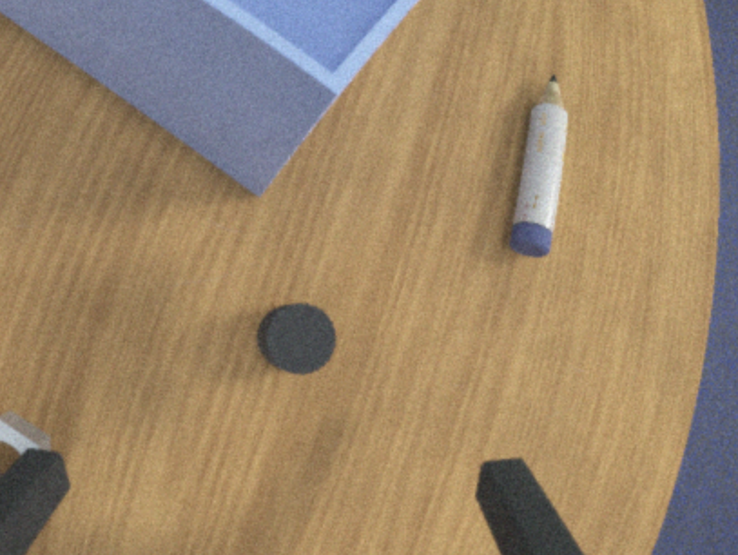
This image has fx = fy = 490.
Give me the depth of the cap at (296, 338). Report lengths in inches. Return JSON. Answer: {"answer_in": 5.5}
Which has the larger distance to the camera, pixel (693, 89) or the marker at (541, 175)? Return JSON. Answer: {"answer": "pixel (693, 89)"}
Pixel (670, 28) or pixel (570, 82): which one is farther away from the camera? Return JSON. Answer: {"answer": "pixel (670, 28)"}
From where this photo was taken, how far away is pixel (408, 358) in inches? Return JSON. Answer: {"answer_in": 6.7}
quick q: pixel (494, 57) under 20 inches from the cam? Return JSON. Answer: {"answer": true}
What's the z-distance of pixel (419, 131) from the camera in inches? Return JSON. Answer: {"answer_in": 7.1}
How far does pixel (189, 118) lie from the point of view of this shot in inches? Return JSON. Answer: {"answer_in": 5.0}
